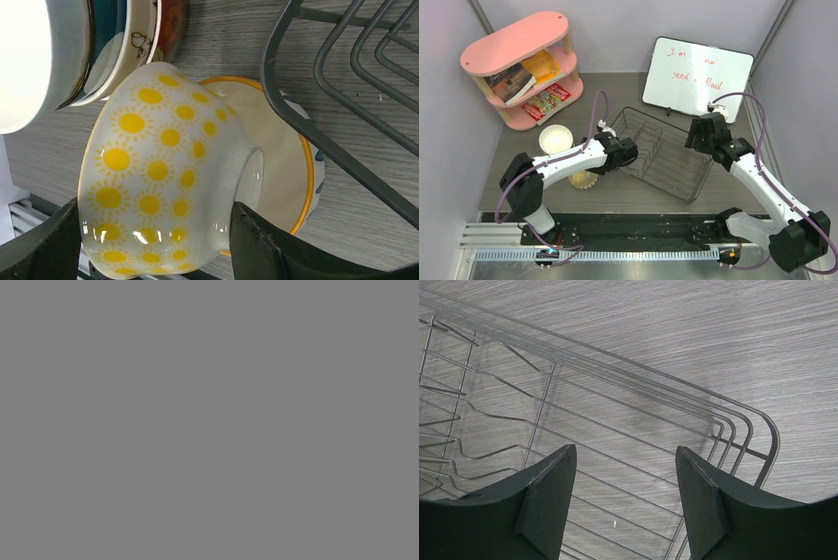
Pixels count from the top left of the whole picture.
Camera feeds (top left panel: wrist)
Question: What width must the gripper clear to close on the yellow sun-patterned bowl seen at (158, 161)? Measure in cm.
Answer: 6.9 centimeters

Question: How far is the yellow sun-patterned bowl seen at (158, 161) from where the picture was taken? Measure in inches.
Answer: 4.8 inches

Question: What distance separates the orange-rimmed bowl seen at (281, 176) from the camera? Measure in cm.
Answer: 17.6 centimeters

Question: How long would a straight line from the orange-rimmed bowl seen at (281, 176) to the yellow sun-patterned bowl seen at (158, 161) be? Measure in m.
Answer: 0.085 meters

